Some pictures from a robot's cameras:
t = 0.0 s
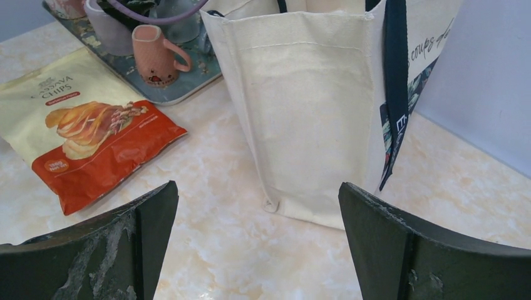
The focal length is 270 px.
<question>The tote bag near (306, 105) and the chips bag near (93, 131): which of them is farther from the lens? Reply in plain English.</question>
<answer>The chips bag is the more distant one.</answer>
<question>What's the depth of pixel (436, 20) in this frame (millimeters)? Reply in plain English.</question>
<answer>Estimated at 284 millimeters.</answer>
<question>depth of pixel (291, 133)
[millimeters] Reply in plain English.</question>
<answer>I'd estimate 297 millimeters.</answer>
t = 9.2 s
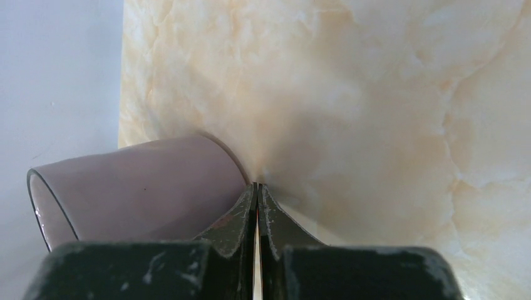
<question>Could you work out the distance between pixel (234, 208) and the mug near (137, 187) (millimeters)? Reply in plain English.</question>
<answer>Around 46 millimeters, point to point.</answer>
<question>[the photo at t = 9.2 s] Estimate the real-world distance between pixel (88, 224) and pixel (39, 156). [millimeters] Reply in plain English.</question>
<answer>roughly 204 millimeters</answer>
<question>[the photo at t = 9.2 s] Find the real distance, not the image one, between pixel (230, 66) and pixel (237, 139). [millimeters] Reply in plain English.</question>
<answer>Looks like 40 millimeters.</answer>
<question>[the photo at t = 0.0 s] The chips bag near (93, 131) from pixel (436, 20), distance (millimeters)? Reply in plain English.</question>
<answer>About 474 millimeters.</answer>
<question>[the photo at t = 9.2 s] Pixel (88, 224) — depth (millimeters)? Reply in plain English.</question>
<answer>About 101 millimeters from the camera.</answer>
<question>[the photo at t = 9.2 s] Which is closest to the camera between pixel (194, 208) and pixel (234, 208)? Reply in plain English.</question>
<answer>Pixel (234, 208), by the look of it.</answer>
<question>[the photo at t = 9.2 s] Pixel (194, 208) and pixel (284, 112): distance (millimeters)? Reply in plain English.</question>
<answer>~63 millimeters</answer>
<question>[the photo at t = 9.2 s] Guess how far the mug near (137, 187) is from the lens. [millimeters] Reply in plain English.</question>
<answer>It's about 118 millimeters away.</answer>
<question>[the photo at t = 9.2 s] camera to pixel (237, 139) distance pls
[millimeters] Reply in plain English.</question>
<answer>Roughly 152 millimeters from the viewpoint.</answer>
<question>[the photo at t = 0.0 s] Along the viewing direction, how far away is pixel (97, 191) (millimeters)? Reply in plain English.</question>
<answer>Roughly 368 millimeters from the viewpoint.</answer>
